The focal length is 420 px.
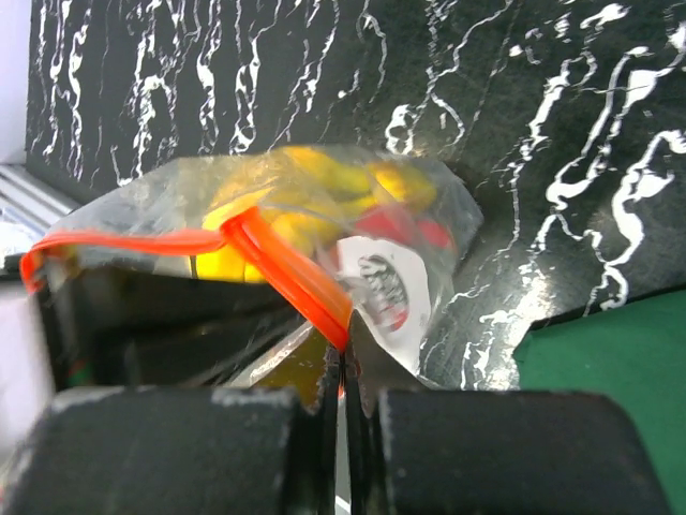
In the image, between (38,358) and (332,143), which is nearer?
(38,358)

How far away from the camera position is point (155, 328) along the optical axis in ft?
0.502

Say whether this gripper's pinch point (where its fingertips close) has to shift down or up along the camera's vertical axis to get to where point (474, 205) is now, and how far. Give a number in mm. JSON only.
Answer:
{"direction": "up", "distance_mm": 62}

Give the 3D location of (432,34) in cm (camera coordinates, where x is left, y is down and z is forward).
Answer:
(-6.3, -16.9, 30.9)

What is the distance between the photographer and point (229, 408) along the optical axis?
3.4cm

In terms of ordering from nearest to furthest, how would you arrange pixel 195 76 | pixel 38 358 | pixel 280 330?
pixel 38 358, pixel 280 330, pixel 195 76

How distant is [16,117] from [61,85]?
0.129 m

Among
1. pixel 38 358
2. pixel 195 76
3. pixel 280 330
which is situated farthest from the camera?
pixel 195 76

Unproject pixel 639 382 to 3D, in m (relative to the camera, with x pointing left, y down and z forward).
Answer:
(-0.185, 0.076, 0.262)

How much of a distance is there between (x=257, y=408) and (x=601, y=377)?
0.987ft

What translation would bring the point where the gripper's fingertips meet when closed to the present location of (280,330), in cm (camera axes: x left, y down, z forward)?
(2.9, 1.3, 4.6)

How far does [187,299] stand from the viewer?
165 millimetres

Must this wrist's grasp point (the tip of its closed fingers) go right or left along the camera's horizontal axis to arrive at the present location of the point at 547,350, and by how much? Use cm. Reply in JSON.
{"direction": "right", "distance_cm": 13.8}

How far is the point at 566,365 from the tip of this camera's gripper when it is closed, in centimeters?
20.5

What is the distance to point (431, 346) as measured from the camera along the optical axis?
0.349 meters

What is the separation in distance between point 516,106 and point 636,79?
0.070m

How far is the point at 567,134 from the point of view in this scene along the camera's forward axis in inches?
10.99

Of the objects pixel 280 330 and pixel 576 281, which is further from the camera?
pixel 576 281

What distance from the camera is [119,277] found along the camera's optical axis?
5.75 inches

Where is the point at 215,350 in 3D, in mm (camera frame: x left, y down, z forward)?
(54, 36, 171)

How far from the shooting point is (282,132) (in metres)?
0.384

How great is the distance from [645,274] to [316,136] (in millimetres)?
269

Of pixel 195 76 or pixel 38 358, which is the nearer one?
pixel 38 358

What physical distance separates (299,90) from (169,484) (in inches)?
14.92

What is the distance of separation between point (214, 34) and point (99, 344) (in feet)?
1.200

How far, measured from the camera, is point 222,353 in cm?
17.3

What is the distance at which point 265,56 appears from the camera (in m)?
0.379
